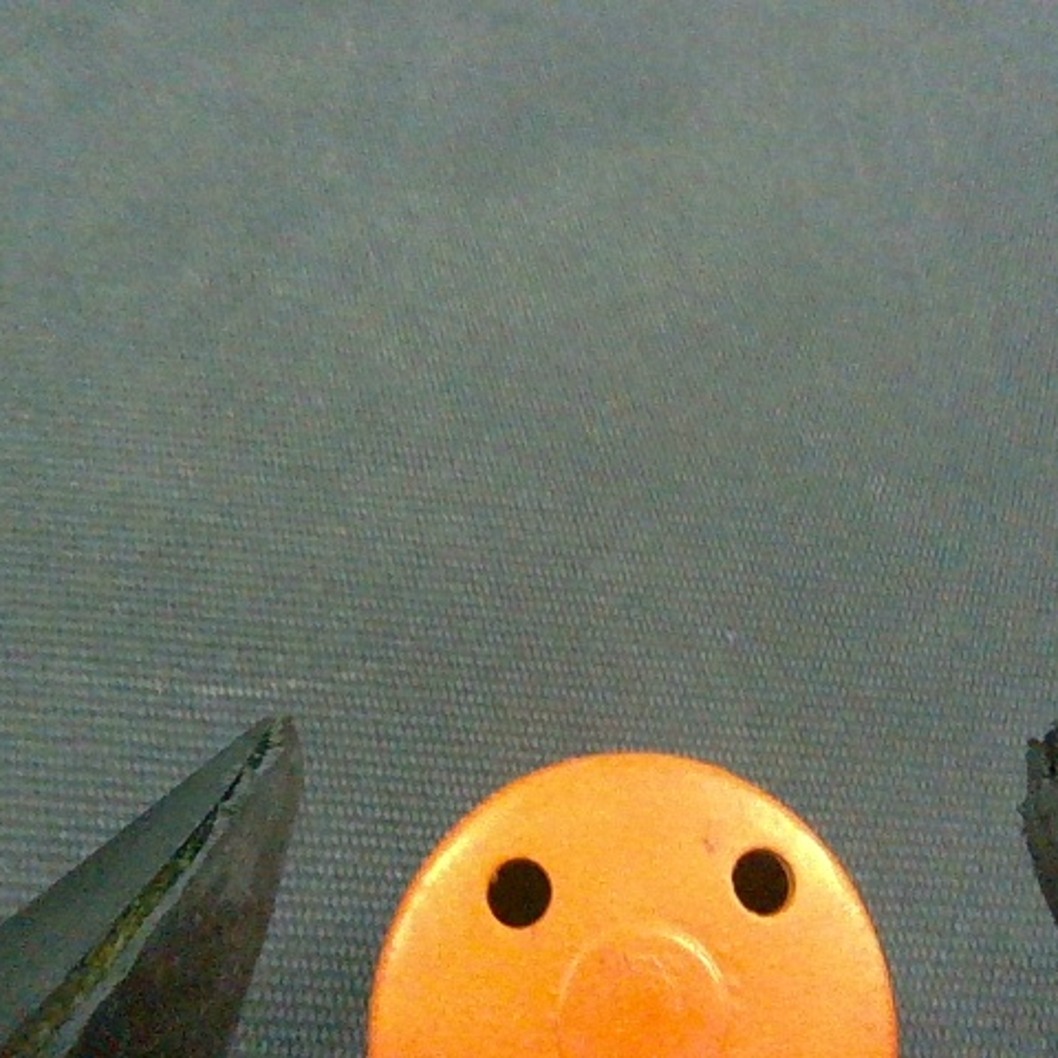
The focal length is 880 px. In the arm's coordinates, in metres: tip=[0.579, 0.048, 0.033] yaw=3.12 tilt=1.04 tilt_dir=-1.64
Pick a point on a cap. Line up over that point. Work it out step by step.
Cap: at (638, 909)
Going straight down, the gripper lands at: (603, 837)
Error right in the image ≈ -0.004 m
Error up in the image ≈ -0.020 m
Image right, in the arm's axes = (cos(yaw), sin(yaw)) = (cos(3.12), sin(3.12)) = (-1.000, 0.022)
Image up, in the arm's axes = (-sin(yaw), cos(yaw)) = (-0.022, -1.000)
Move = error right · image right + error up · image up = -0.004 · (-1.000, 0.022) + (-0.020) · (-0.022, -1.000) = (0.004, 0.020) m
New position = tip + move = (0.579, 0.048) + (0.004, 0.020) = (0.583, 0.068) m
Length of the move = √(0.004² + 0.020²) = 0.02040 m
Lined up to begin with (within 0.02 m)? 0.02040 ≥ 0.02, so no
